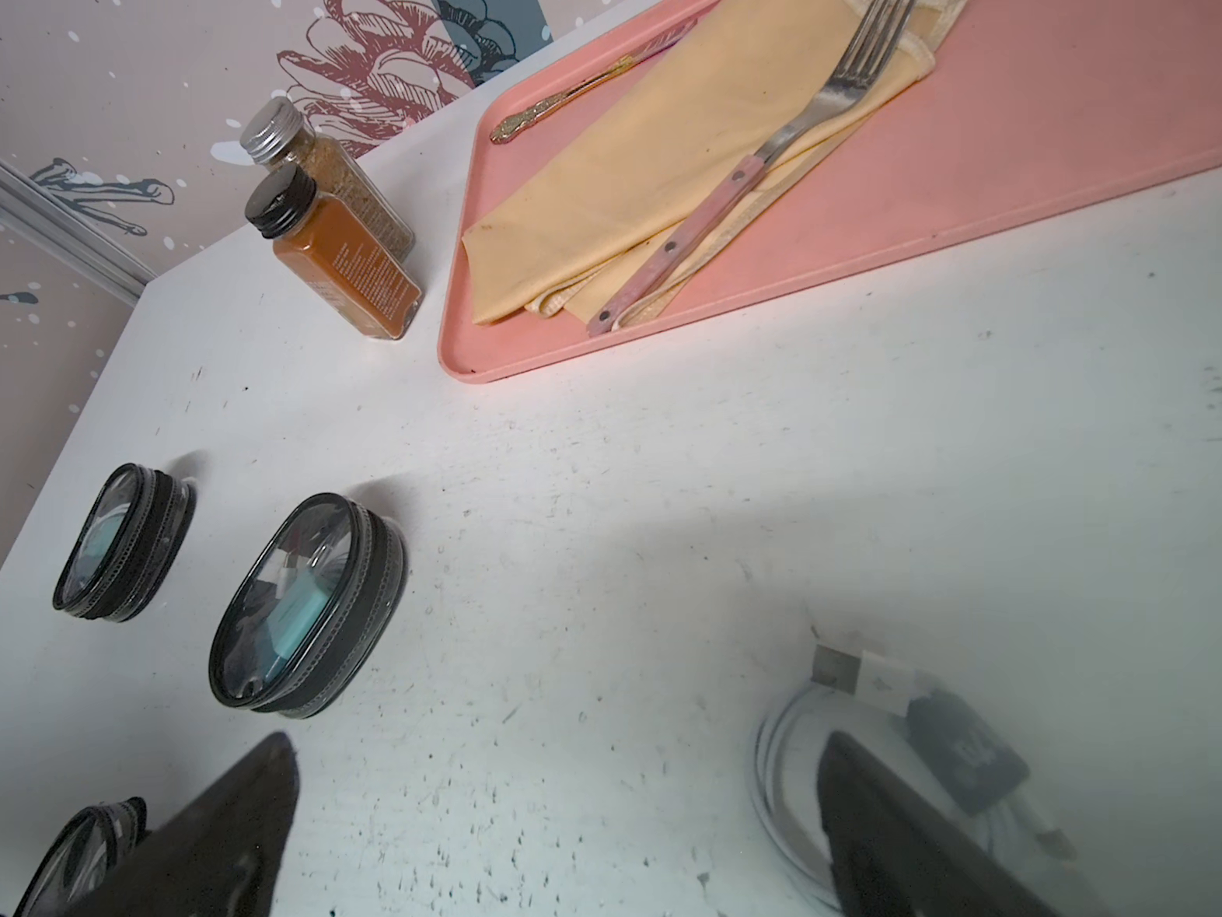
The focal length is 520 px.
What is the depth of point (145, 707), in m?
0.33
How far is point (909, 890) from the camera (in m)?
0.07
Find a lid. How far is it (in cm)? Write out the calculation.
Position in the image: (284, 196)
Opposite edges: (255, 226), (307, 173)
Size in pixels = √((307 − 255)² + (226 − 173)²) = 74 px
True size ≈ 4.0 cm
Depth = focal length × true size ÷ size in pixels = 520 × 4.0 ÷ 74 = 28.1 cm
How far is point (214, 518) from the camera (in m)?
0.38
